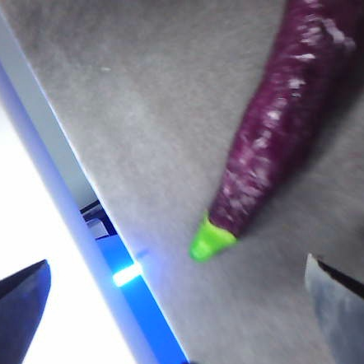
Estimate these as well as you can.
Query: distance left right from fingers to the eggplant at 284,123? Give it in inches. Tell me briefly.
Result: Maybe 1.7 inches right.
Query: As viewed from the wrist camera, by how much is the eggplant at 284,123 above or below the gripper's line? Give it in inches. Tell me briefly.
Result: Just 1.7 inches up.
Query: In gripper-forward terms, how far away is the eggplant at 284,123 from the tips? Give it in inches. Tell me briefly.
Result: 1.8 inches ahead.
